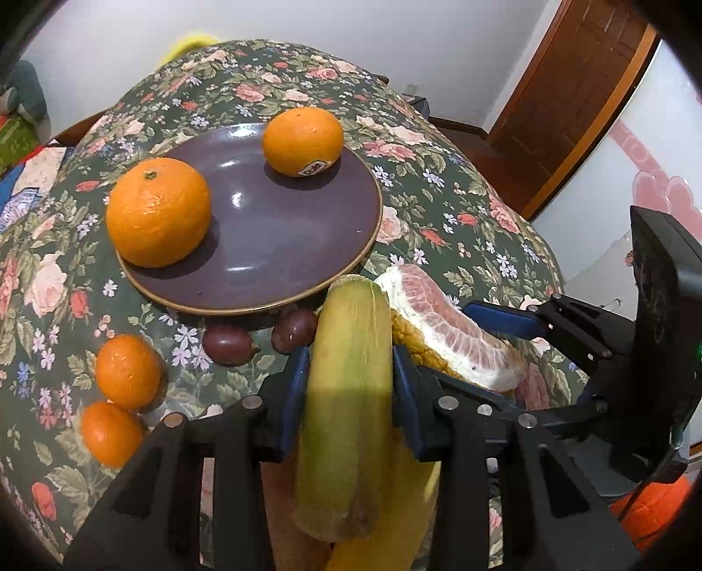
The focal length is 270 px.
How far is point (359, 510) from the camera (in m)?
0.063
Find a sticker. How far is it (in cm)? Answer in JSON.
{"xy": [314, 168], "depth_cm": 18.1}
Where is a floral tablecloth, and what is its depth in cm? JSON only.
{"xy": [439, 185], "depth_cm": 26.4}
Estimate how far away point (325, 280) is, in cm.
14.1
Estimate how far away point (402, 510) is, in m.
0.078
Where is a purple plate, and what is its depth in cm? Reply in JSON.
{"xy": [272, 246], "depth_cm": 16.3}
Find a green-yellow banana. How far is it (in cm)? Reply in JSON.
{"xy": [347, 395], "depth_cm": 8.8}
